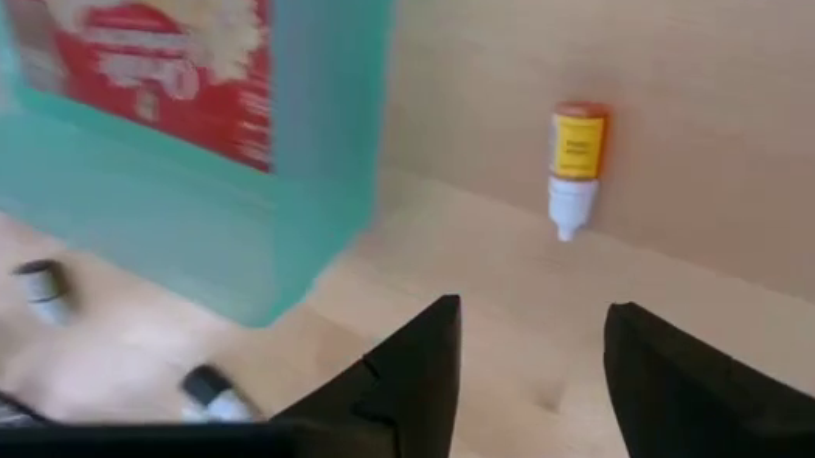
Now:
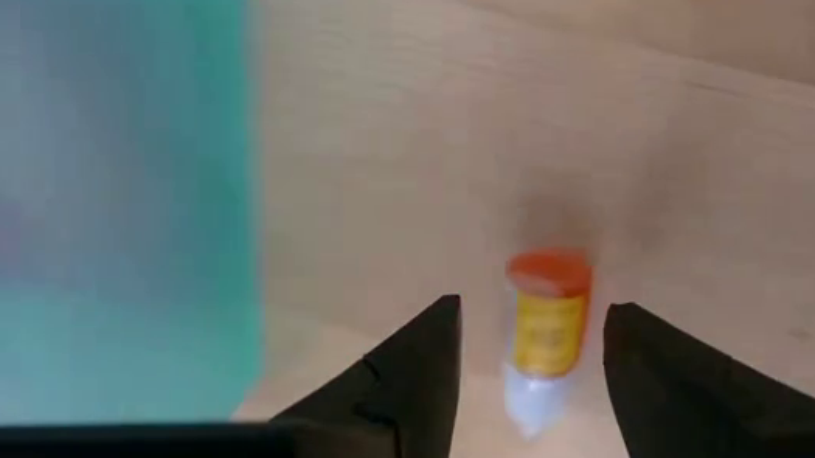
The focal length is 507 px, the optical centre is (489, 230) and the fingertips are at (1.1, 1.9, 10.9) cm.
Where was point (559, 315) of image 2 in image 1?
[587, 131]
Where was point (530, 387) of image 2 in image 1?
[567, 188]
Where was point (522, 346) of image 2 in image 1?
[561, 157]
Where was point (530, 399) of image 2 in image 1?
[566, 203]
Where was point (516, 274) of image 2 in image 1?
[558, 107]
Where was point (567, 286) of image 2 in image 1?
[593, 112]
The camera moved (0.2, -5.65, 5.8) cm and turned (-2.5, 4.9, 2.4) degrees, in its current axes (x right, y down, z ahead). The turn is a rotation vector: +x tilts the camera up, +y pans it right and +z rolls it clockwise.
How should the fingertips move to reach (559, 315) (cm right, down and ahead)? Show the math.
Same point in image 1: (587, 131)
Lens distortion: small
Without the rotation = (587, 131) rotated by (2.5, -4.9, -2.4) degrees = (539, 106)
Disparity in y = 106 − 315 = -209 px
Pixels from centre = 106 − 230 = -124 px
Depth = (focal length × move down − pixels from centre × move ahead) / disparity = (507 × (-5.65) − (-124) × 5.8) / (-209) = (-2864.55 − (-719.2)) / (-209) = -2145.35 / (-209) = 10.3 cm
Right of the camera = (x − centre x) × depth / focal length = (559 − 489) × 10.3 / 507 = 1.4 cm
Down from the camera = (y − centre y) × depth / focal length = (315 − 230) × 10.3 / 507 = 1.7 cm
From the fingertips = (right, down, depth) − fingertips = (1.4, 1.7, 10.3) − (1.1, 1.9, 10.9) = (0.3, -0.2, -0.6) cm
Would the fingertips close on that exact spot? yes
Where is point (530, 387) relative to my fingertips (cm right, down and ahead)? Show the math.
Same point in image 1: (567, 188)
Lens distortion: small
Without the rotation = (567, 188) rotated by (2.5, -4.9, -2.4) degrees = (521, 164)
Disparity in y = 164 − 387 = -223 px
Pixels from centre = 164 − 230 = -66 px
Depth = (focal length × move down − pixels from centre × move ahead) / disparity = (507 × (-5.65) − (-66) × 5.8) / (-223) = (-2864.55 − (-382.8)) / (-223) = -2481.75 / (-223) = 11.1 cm
Right of the camera = (x − centre x) × depth / focal length = (530 − 489) × 11.1 / 507 = 0.9 cm
Down from the camera = (y − centre y) × depth / focal length = (387 − 230) × 11.1 / 507 = 3.4 cm
From the fingertips = (right, down, depth) − fingertips = (0.9, 3.4, 11.1) − (1.1, 1.9, 10.9) = (-0.2, 1.5, 0.2) cm
Would the fingertips close on that exact spot? maybe
